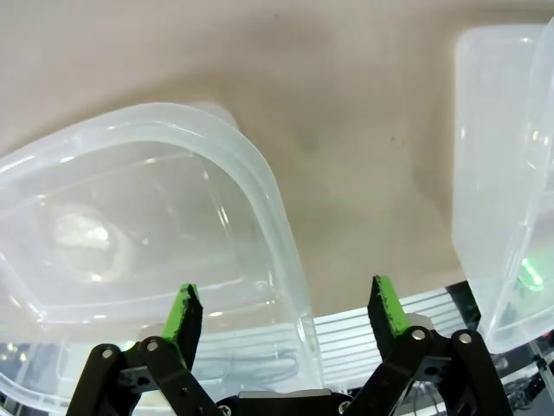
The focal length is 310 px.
> What distance separates the spot at pixel (41, 140) from the camera, in centimetres? A rough figure will do.
16cm or so.
> Which is the far one, the spot at pixel (267, 144) or the spot at pixel (152, 318)?
The spot at pixel (152, 318) is deeper.
> Estimate how far from the lens the spot at pixel (108, 150) is. Give it in centimetres. A rough figure will do.
Its depth is about 17cm.
> Say how far the spot at pixel (17, 140) is from the spot at pixel (267, 144). Give it in centimetres. A rough figure will do.
approx 17cm
